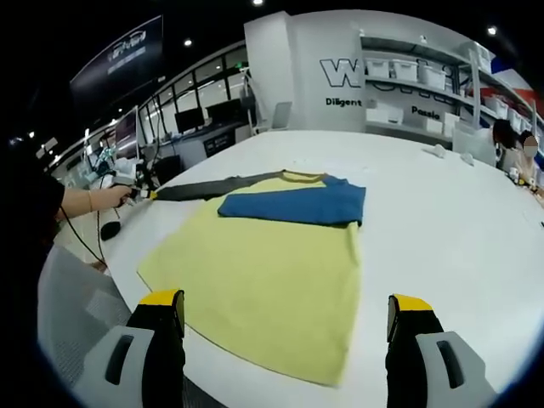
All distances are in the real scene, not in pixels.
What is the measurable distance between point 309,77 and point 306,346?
2906 mm

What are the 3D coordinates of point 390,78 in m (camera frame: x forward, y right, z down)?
(1.231, 1.146, -1.422)

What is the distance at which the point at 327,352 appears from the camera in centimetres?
13.9

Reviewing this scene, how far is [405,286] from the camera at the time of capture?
7.16 inches

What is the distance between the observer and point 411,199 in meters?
0.34

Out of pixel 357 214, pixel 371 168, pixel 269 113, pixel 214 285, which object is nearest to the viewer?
pixel 214 285

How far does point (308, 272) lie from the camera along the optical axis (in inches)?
9.05

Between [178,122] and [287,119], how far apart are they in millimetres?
1696

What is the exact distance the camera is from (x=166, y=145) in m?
2.21

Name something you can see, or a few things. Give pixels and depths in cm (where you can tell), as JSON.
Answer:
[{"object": "yellow shirt", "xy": [263, 272], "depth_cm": 23.8}, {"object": "white table", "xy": [459, 221]}]

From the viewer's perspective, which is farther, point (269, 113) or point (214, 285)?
point (269, 113)

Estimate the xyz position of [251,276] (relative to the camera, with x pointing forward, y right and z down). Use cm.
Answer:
(23.4, -4.2, 8.8)

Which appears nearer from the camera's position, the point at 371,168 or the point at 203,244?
the point at 203,244

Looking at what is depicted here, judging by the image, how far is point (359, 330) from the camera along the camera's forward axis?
0.15 m

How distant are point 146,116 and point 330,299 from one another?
694.3cm

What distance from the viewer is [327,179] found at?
1.397 ft

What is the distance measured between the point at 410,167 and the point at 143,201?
3.123 ft

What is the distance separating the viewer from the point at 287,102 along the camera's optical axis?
1.97 m
